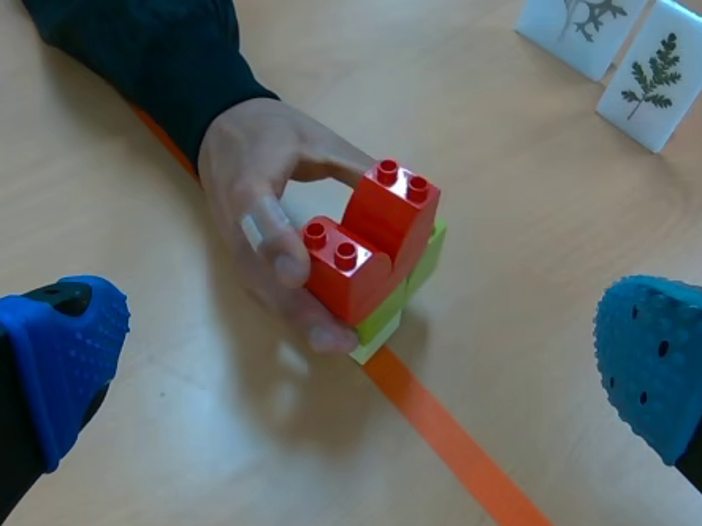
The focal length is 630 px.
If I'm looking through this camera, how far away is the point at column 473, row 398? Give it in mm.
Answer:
318
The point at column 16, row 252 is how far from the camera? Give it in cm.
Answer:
33.5
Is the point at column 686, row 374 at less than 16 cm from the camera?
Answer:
yes
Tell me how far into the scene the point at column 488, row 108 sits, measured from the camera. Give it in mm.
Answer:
452
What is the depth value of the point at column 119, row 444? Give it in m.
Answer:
0.282
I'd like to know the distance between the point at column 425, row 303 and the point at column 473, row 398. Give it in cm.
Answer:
5.9
